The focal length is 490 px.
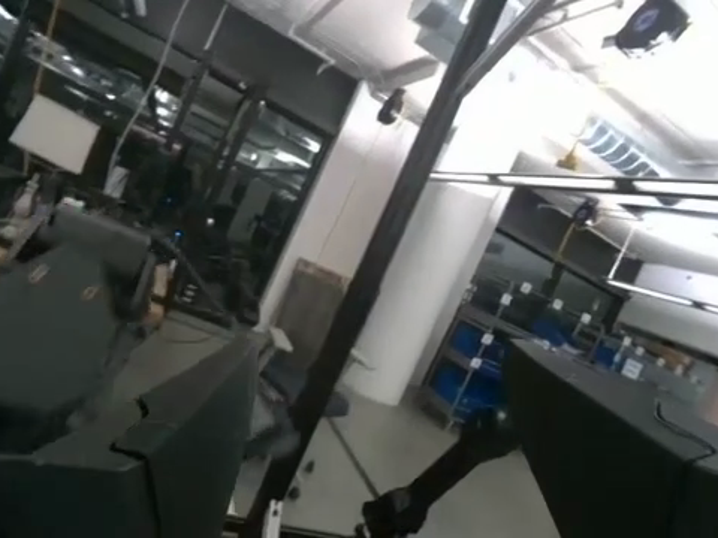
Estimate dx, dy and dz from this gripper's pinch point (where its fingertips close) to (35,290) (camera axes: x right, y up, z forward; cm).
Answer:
(-15.6, 1.0, 10.8)

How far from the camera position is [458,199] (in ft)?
14.838

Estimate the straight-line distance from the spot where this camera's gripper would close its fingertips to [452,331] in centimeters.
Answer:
524.9

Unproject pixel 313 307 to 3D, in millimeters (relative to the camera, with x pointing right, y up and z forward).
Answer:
(-316, -262, 3333)

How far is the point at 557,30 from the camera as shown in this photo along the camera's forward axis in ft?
10.056

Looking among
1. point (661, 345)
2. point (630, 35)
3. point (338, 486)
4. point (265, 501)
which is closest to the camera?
point (265, 501)

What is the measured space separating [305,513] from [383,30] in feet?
11.856

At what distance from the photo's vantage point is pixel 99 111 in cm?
409.9

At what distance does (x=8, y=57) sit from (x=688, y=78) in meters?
4.868

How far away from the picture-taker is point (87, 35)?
4038 millimetres

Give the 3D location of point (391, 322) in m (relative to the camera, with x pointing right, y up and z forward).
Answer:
(0.299, -0.498, 4.561)

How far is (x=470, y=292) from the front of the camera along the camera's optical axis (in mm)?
5156

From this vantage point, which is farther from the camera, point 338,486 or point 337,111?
point 337,111

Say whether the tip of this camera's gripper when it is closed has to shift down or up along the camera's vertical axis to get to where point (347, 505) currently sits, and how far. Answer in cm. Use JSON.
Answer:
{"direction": "down", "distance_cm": 130.3}

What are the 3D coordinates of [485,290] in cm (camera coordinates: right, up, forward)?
(134.0, -23.1, 518.6)

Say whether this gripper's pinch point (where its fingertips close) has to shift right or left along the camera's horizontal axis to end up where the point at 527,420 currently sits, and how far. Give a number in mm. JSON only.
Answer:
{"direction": "right", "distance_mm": 26}

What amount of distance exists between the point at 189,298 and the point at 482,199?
318.0cm

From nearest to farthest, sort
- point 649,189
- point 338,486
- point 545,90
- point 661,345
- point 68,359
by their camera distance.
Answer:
point 68,359 < point 649,189 < point 338,486 < point 545,90 < point 661,345

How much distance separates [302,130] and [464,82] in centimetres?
427.0

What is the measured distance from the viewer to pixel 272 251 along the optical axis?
15.765 ft

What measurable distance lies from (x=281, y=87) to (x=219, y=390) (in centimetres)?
503.1

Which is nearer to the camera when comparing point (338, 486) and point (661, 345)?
point (338, 486)

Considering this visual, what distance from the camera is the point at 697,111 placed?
3.166 metres

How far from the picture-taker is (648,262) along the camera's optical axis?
5.383 metres

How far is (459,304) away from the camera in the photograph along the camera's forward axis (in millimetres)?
5095

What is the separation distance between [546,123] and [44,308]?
378.1 centimetres

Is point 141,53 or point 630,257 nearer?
point 141,53
